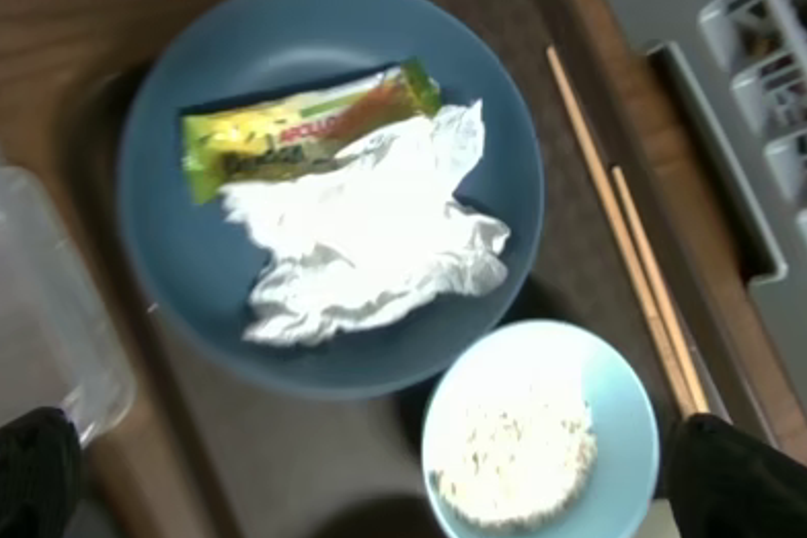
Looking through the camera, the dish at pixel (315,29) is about 34.9 cm away.
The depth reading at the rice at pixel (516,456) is 34.5 cm.
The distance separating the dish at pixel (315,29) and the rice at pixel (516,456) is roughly 24.6 cm.
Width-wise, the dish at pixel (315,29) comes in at 20.3 cm.
